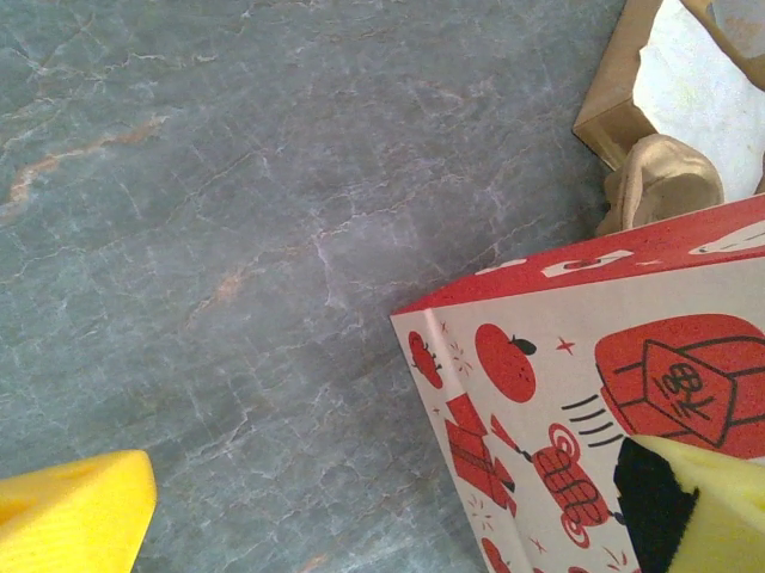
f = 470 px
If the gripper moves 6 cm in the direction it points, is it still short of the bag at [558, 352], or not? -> yep
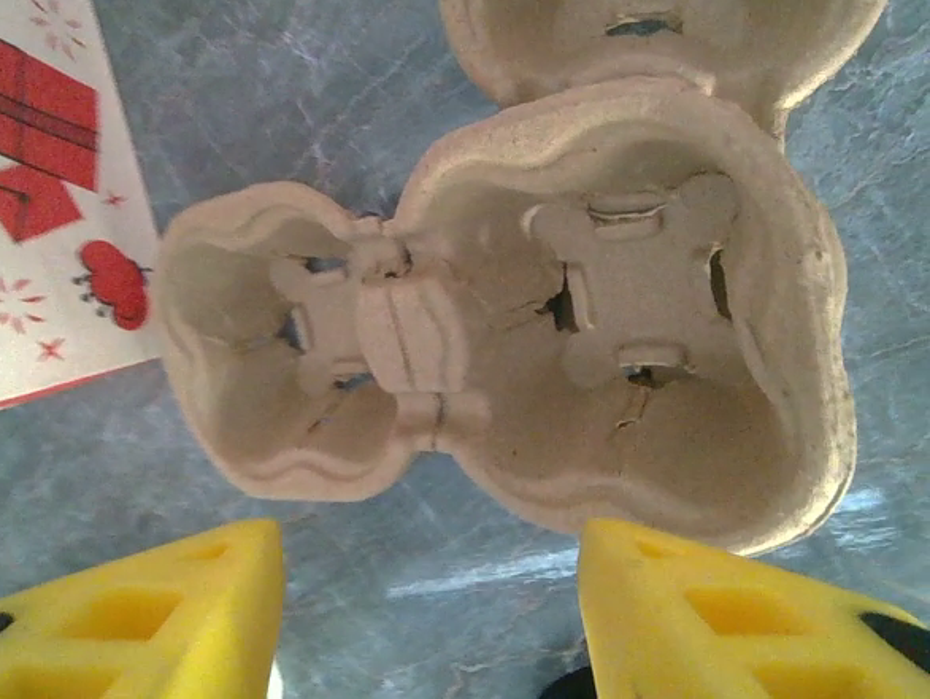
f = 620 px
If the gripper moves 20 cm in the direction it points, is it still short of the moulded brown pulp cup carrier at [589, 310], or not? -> nope
